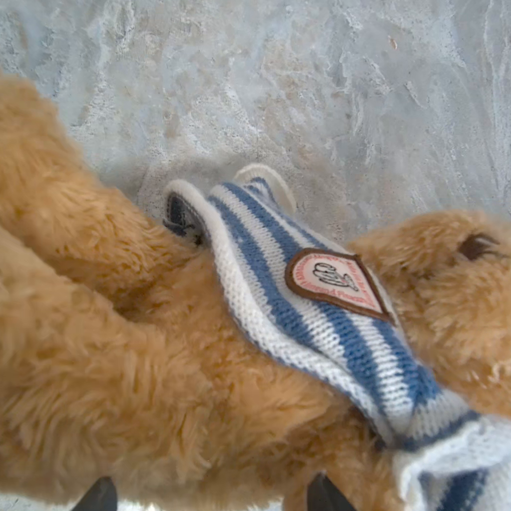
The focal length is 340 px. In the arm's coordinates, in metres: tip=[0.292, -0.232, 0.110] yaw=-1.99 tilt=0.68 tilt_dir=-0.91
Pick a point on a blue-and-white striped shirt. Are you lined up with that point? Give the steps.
Blue-and-white striped shirt: pixel (314, 314)
Spot straight below the gripper: (142, 419)
Error right in the picture ≈ 0.037 m
Error up in the picture ≈ 0.048 m
Picture right, in the arm's axes = (cos(yaw), sin(yaw)) = (cos(-1.99), sin(-1.99)) = (-0.407, -0.913)
Picture up, in the arm's axes = (-sin(yaw), cos(yaw)) = (0.913, -0.407)
Move = error right · picture right + error up · picture up = 0.037 · (-0.407, -0.913) + 0.048 · (0.913, -0.407) = (0.029, -0.053) m
Target = tip + move = (0.292, -0.232) + (0.029, -0.053) = (0.321, -0.285) m
Length of the move = √(0.029² + (-0.053)²) = 0.060 m
Lined up (within 0.02 m)? 0.060 ≥ 0.02, so no
